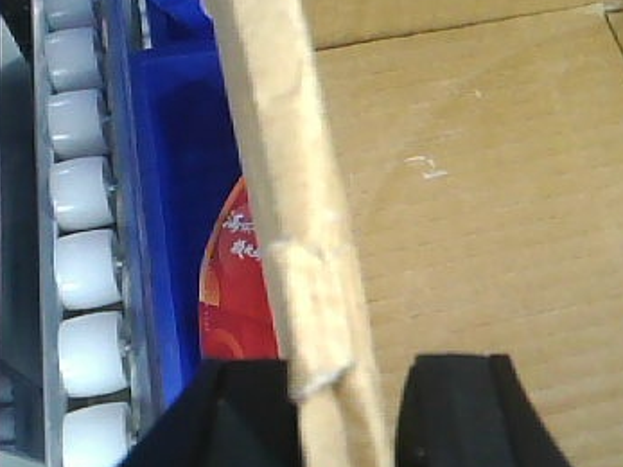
How far does the camera sit from pixel (268, 406)? I need it in mm. Format: JSON
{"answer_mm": 101}
Quick one: depth of pixel (444, 327)? I need it in mm. Format: JSON
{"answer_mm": 308}
Pixel (421, 343) is it farther from camera than pixel (259, 209)? Format: JSON
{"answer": true}
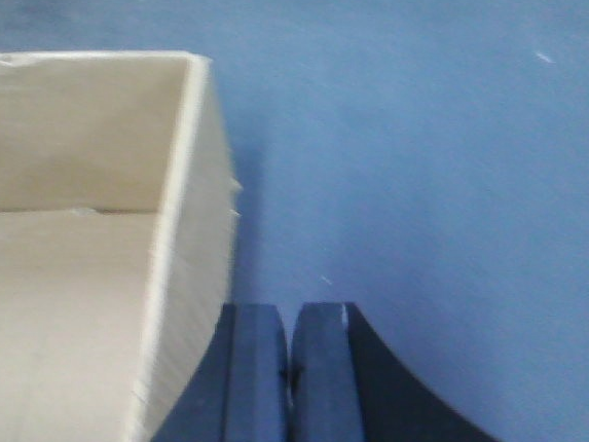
How far does the camera sit from pixel (583, 352)? I need it in mm. Format: JSON
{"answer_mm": 420}
Quick one: depth of pixel (134, 278)? I need it in mm. Format: JSON
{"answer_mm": 438}
Pixel (110, 415) is it farther from camera than pixel (448, 178)? Format: JSON
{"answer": false}
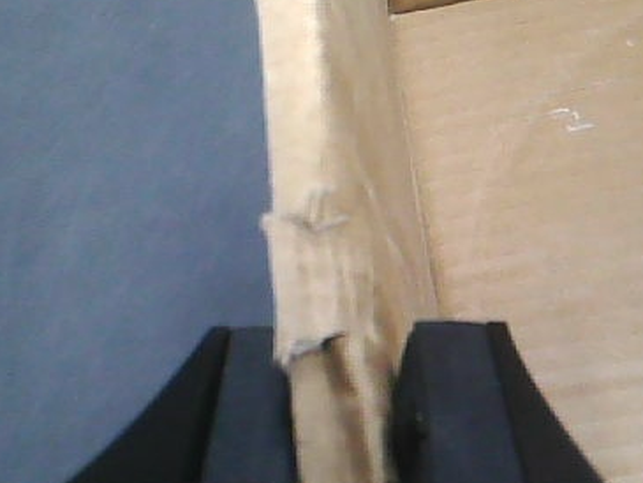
How far does the camera sit from pixel (323, 304)? I need it in mm. Format: JSON
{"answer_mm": 98}
Quick one: depth of pixel (356, 392)? I need it in mm. Format: JSON
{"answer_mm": 94}
Pixel (43, 309) is it farther from camera than pixel (622, 356)? Format: JSON
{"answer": true}
